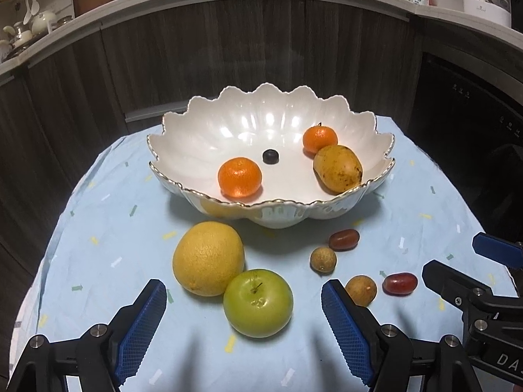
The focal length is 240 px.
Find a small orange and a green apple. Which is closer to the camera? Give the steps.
Small orange: pixel (238, 174), depth ≈ 23.5 cm
Green apple: pixel (258, 301), depth ≈ 14.2 cm
Compare the depths: 14.2 < 23.5
Closer: green apple
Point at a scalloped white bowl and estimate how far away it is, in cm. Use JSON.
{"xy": [238, 123], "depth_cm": 34.6}
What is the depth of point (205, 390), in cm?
13.5
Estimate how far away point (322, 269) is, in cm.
18.9
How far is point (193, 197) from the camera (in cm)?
17.7
